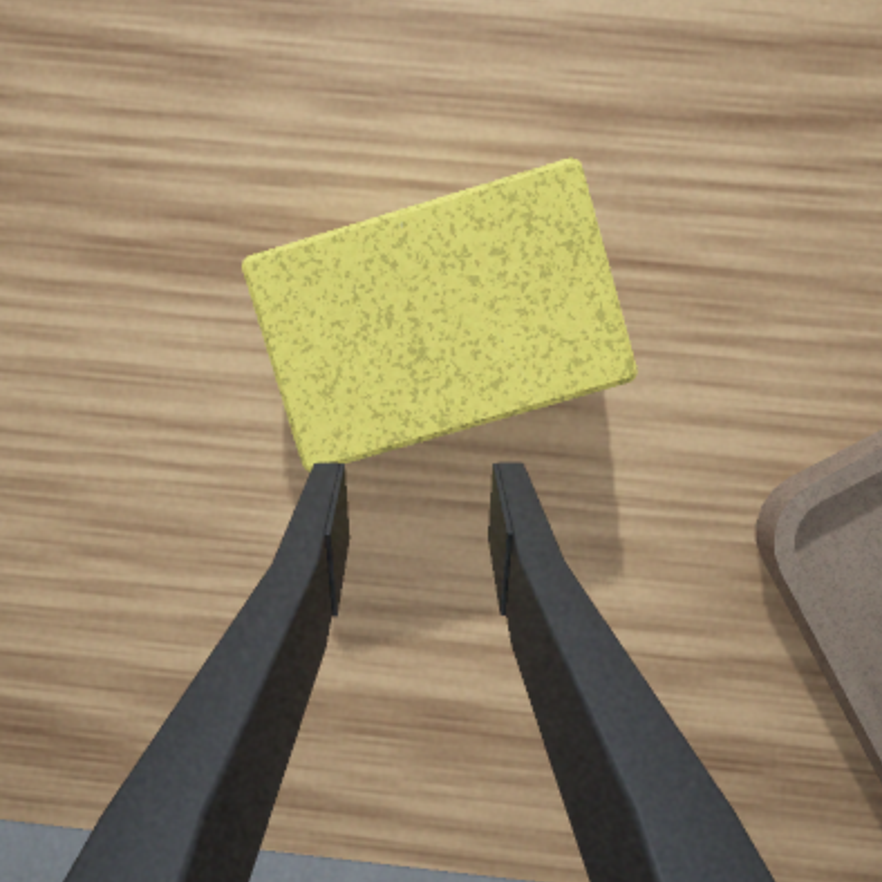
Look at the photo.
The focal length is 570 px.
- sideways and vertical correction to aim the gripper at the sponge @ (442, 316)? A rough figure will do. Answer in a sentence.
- In the wrist camera view, aligning the jaws with the sponge @ (442, 316) takes a move of 7 millimeters to the right and 14 millimeters up.
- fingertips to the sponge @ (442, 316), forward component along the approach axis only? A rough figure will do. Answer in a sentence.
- The approach depth from the fingertips to the sponge @ (442, 316) is about 73 millimeters.
